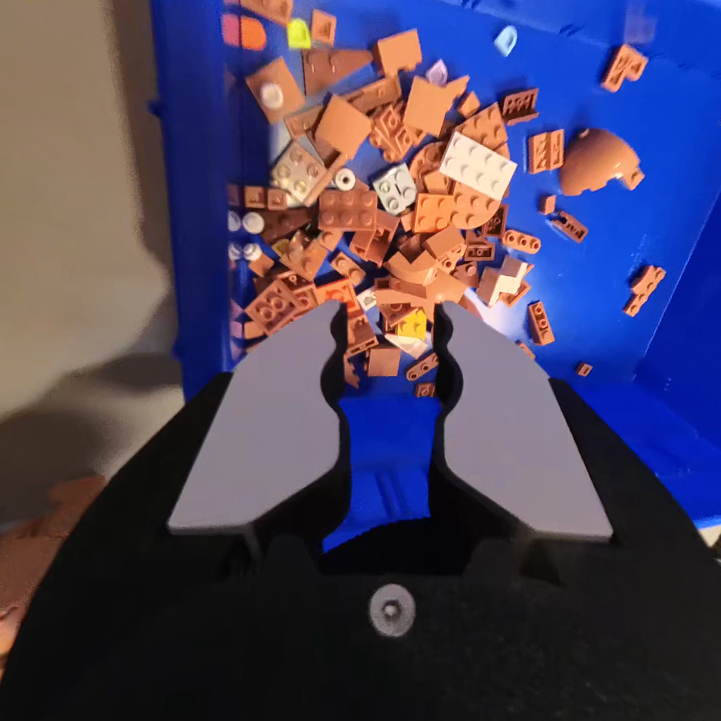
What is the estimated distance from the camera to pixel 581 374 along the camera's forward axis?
250mm

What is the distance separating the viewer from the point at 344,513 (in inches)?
3.16

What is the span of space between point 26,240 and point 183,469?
14.0 centimetres

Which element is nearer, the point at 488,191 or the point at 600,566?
the point at 600,566

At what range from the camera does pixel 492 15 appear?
14.6 centimetres

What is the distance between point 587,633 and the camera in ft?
0.16

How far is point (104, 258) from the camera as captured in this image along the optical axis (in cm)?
16.6

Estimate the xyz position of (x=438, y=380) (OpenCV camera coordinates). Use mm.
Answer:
(22, 5, 108)

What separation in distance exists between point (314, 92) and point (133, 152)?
7.0 cm

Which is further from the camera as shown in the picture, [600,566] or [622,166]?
[622,166]

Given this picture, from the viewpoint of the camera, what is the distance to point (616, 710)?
0.04 meters

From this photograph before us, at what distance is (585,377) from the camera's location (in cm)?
26.1

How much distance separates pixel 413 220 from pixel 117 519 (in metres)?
0.15

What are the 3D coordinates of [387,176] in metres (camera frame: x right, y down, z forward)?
(0.012, -0.077, 0.159)

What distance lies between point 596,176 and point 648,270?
0.09m

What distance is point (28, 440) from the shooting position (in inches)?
7.86

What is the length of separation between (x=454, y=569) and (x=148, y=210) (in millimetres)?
164

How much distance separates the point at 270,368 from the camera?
98 mm

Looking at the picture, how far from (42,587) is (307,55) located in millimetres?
164

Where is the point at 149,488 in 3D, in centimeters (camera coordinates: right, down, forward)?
(-3.5, 2.1, 7.2)
